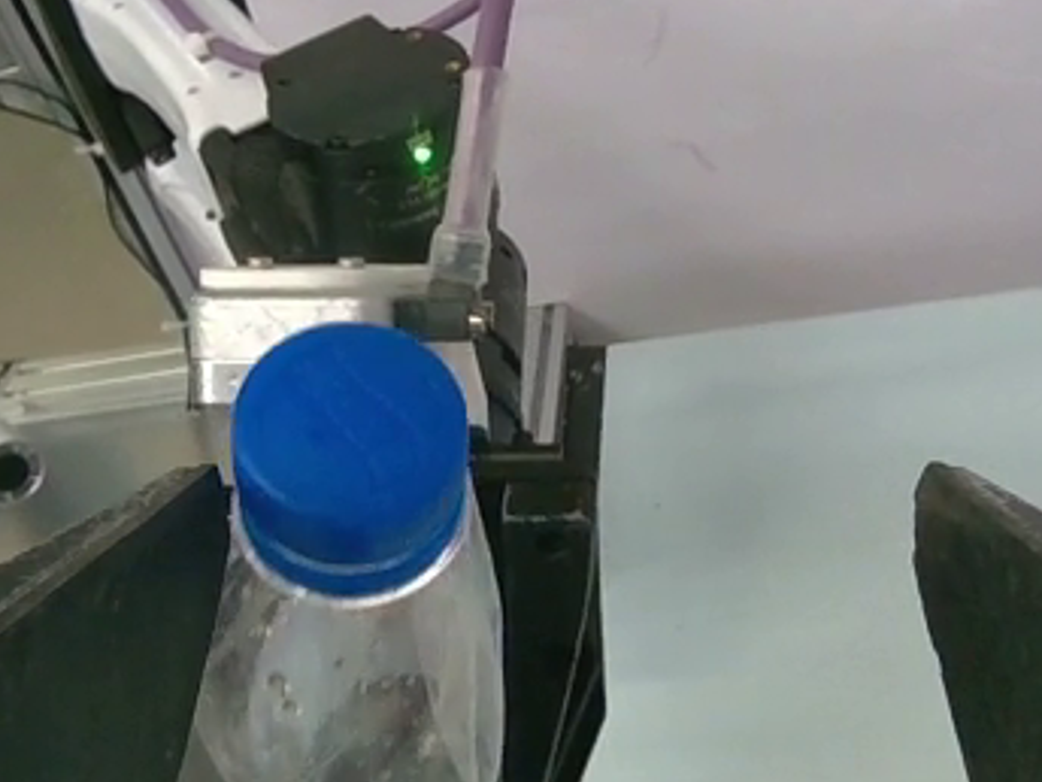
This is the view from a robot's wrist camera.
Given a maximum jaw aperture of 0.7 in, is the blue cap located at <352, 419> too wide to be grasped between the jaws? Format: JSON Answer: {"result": true}
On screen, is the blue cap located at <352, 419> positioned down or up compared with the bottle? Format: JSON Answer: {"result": "up"}
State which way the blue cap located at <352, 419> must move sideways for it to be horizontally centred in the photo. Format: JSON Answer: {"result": "right"}
